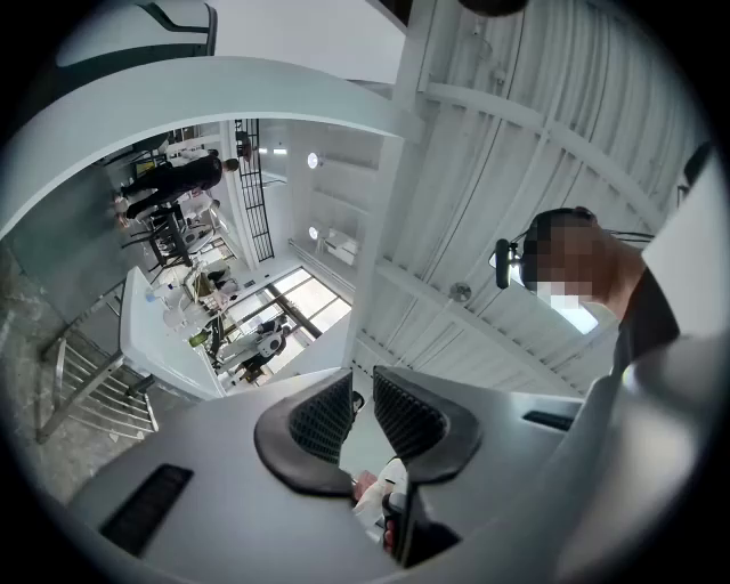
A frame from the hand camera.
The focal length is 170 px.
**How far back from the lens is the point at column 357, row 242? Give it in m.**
6.157 meters

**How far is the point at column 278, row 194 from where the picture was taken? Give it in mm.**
6265 millimeters

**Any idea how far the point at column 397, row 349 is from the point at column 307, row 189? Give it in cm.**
734.3 centimeters

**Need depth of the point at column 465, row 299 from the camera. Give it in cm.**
135.0 centimeters

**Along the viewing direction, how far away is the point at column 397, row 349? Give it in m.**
3.086 meters

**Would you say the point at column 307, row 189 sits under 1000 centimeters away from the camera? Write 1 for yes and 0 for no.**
1

